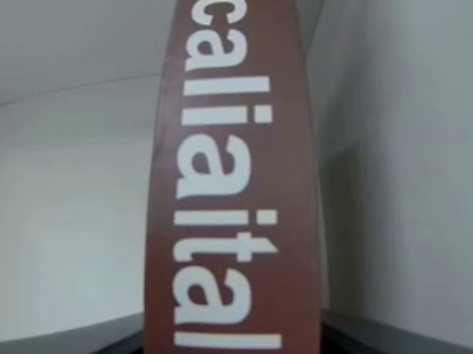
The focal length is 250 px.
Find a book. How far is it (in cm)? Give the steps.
Position in the image: (232, 202)
Edges: (149, 189), (317, 192)
Span in the image = √((317 − 149)² + (192 − 189)²) = 168 px
Actual span ≈ 4.4 cm
Distance from the camera = focal length × actual span / span in the image = 250 × 4.4 / 168 = 6.5 cm
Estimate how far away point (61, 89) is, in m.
0.219
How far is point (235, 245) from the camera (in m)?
0.061
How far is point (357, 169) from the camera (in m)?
0.138
